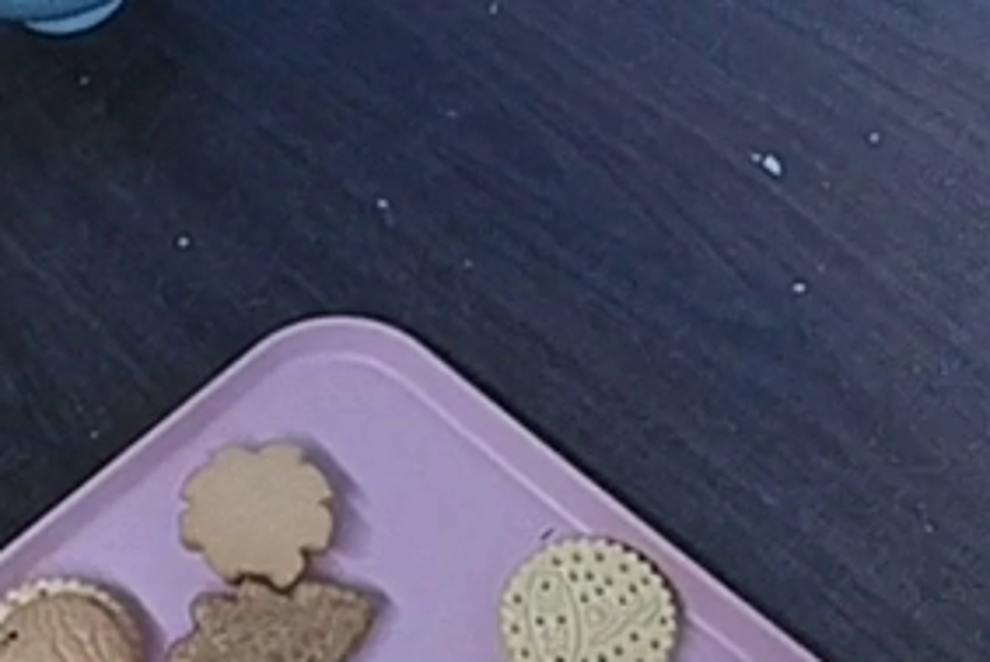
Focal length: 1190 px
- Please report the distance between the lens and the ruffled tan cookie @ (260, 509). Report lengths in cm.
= 31.8
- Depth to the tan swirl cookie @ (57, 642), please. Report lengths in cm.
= 28.6
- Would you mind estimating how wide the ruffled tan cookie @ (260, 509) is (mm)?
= 39
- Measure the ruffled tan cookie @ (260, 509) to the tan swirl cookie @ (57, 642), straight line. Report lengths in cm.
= 6.7
